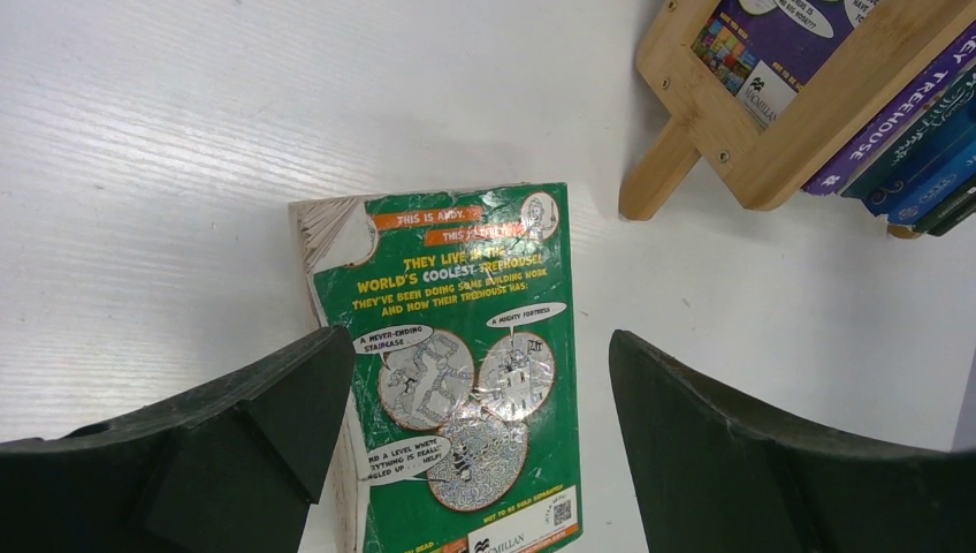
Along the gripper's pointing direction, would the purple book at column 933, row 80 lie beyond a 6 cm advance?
Yes
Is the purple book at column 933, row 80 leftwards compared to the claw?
No
